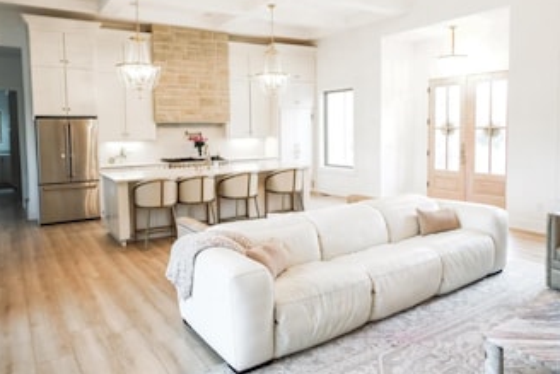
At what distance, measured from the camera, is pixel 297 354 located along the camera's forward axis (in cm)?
296

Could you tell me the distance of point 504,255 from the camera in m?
4.16

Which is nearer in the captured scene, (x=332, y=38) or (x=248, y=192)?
(x=248, y=192)

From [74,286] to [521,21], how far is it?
20.0 ft

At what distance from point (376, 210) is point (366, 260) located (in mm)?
750

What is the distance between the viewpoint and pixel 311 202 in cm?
861

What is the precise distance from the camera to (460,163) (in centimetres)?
739

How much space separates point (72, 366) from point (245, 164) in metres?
4.71

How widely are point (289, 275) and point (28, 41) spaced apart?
6114 mm

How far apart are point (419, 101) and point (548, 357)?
6.57 meters

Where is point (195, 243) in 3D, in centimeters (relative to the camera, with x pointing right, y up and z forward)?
(-57, -38, 320)

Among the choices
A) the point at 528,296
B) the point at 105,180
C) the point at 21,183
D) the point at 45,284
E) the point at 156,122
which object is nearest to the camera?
the point at 528,296

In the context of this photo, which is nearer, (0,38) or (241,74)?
(0,38)

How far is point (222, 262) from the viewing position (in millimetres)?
2818

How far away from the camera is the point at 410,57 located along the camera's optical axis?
315 inches

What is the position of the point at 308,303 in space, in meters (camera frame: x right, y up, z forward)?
(0.20, -0.74, 2.90)

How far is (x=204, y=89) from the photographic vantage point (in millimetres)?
8155

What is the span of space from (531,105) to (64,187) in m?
6.92

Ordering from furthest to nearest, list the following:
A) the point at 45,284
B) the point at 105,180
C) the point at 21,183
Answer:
the point at 21,183 > the point at 105,180 > the point at 45,284

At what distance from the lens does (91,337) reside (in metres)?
3.38

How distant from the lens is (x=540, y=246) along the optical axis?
5023mm

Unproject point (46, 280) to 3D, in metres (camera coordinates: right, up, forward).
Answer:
(-2.24, -0.89, 4.61)

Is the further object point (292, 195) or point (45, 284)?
point (292, 195)
